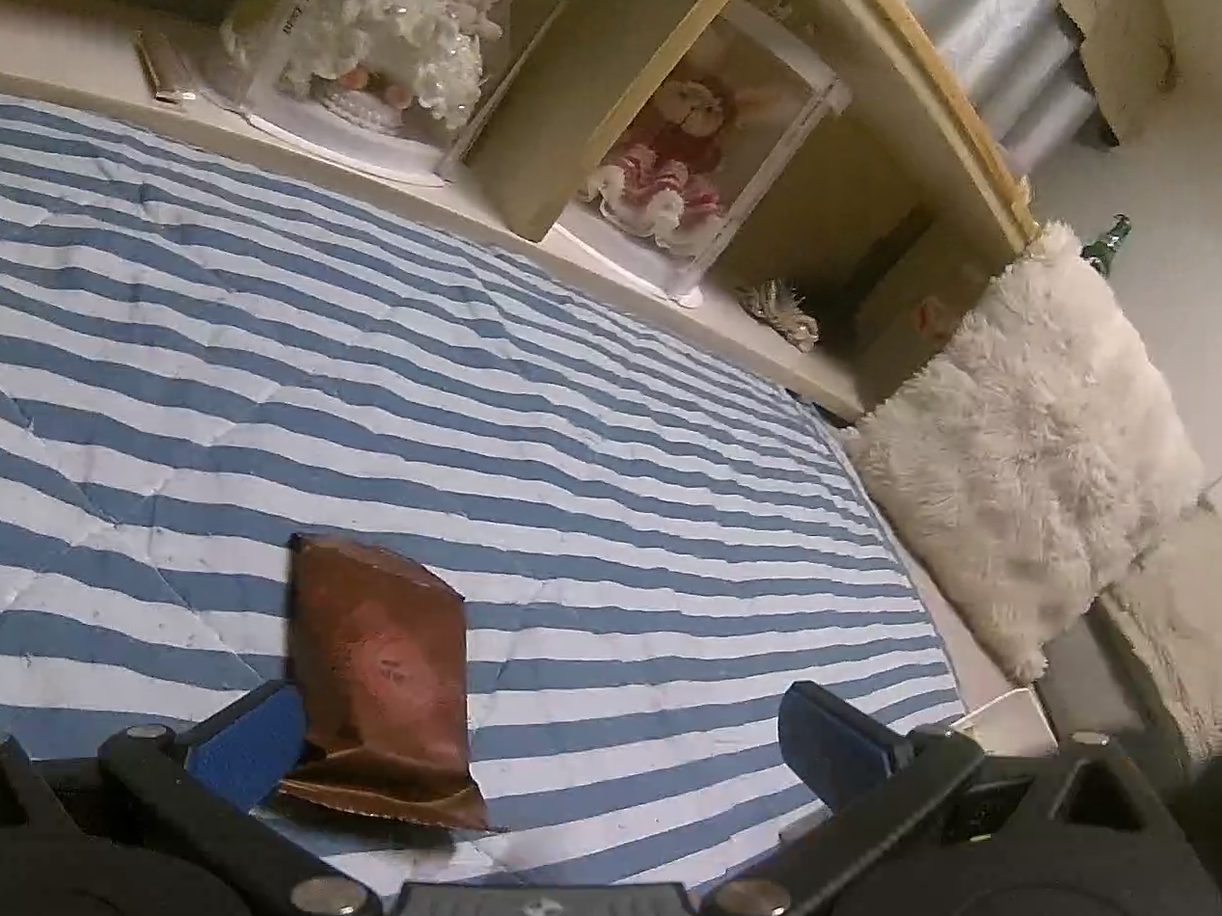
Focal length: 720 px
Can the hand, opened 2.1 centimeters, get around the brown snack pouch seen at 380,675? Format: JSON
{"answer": false}

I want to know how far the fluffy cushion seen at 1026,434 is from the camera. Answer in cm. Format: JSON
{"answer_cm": 55.9}

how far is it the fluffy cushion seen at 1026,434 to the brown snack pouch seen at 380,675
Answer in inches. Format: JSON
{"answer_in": 25.4}

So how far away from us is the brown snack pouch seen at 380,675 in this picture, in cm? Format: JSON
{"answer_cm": 15.6}

